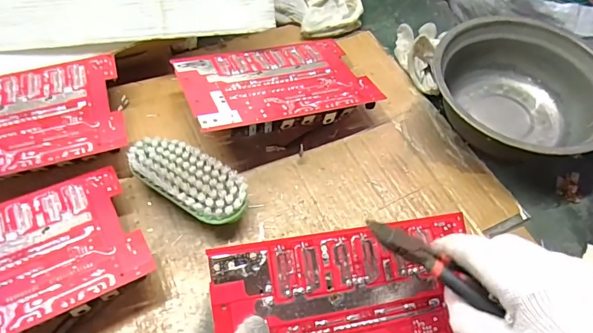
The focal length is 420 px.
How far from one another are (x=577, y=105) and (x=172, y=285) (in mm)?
463

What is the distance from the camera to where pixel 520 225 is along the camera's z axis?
41.3 cm

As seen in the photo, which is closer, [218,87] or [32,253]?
[32,253]

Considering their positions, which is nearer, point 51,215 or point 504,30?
point 51,215

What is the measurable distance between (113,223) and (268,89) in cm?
19.7

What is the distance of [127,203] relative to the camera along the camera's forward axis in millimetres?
407

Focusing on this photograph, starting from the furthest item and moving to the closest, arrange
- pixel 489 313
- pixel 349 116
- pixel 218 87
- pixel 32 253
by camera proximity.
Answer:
pixel 349 116 > pixel 218 87 > pixel 32 253 > pixel 489 313

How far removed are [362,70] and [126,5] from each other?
0.896ft

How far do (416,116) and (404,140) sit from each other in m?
0.036

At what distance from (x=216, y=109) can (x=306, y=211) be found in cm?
13.2

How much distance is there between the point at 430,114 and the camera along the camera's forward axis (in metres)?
0.485

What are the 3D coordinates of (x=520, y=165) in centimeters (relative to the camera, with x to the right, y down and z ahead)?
(23.8, -0.1, 45.0)

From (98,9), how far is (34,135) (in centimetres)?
14.8

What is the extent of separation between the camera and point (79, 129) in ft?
1.320

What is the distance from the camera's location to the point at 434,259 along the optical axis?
276 millimetres

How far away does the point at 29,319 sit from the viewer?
0.976ft

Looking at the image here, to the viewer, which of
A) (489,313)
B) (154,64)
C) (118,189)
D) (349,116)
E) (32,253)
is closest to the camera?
(489,313)

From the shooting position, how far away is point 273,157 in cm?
44.5

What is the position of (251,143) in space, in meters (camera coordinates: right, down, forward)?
(-0.048, -0.024, 0.451)

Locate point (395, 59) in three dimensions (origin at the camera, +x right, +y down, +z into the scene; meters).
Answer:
(0.123, -0.133, 0.533)

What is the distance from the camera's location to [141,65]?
1.704 ft

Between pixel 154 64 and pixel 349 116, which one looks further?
pixel 154 64

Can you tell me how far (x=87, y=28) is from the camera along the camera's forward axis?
44.7 centimetres
